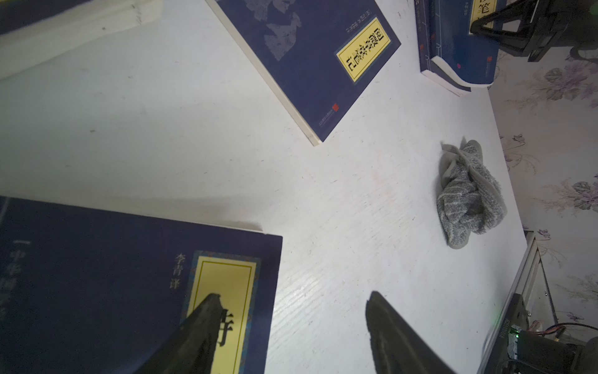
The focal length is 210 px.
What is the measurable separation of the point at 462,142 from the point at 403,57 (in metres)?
0.185

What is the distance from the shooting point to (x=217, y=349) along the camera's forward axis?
0.357 feet

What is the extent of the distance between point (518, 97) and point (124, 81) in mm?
736

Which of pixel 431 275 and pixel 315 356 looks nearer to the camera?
pixel 315 356

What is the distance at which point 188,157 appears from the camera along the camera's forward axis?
0.444 ft

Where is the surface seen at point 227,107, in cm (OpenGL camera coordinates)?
(-5.0, 5.2, -15.3)

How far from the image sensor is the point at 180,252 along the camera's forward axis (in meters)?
0.109

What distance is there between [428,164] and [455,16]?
0.245 metres

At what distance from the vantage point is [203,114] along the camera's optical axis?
14.3cm

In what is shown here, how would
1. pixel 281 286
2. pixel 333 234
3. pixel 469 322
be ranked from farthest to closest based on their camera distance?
pixel 469 322
pixel 333 234
pixel 281 286

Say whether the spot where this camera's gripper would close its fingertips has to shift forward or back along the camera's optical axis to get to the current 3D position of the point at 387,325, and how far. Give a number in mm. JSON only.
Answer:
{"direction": "back", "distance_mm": 20}

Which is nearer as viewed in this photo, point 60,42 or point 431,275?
point 60,42

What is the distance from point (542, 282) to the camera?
1.697ft

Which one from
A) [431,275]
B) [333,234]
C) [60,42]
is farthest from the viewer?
[431,275]

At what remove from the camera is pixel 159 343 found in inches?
4.00

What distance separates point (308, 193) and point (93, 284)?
13.9 cm

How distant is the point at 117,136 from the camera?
11.7 centimetres

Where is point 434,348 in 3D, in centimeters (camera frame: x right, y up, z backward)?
(16.8, -18.7, -25.5)

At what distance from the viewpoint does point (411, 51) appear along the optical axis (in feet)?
0.993

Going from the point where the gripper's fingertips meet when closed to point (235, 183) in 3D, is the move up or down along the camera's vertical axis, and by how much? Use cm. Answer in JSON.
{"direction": "up", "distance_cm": 5.1}

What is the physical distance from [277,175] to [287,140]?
3.0 centimetres

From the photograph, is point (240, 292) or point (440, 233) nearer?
point (240, 292)

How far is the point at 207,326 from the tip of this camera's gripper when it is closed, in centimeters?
3.7

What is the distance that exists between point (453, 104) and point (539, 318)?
0.511 metres

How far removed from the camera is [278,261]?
12.2 centimetres

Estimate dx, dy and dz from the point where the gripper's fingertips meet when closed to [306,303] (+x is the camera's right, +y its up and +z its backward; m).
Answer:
(0.008, -0.040, -0.074)

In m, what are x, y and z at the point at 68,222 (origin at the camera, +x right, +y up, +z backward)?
(-0.103, -0.016, -0.095)
